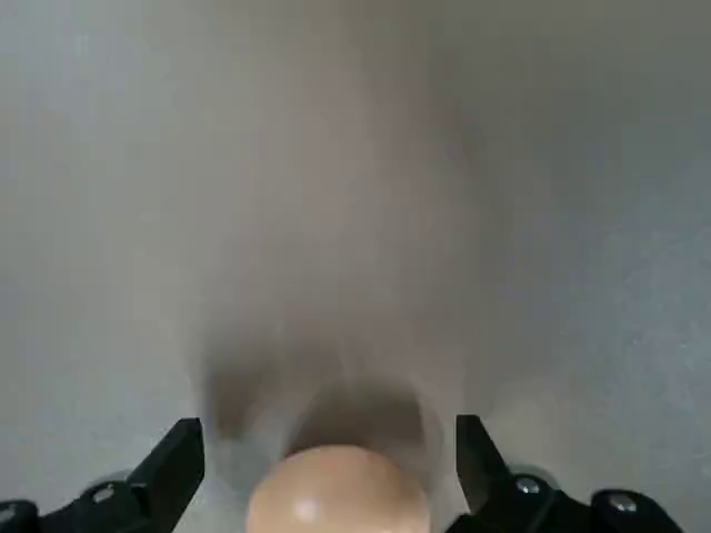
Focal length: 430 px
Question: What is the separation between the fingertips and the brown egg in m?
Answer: Distance from the fingertips to the brown egg: 0.029 meters.

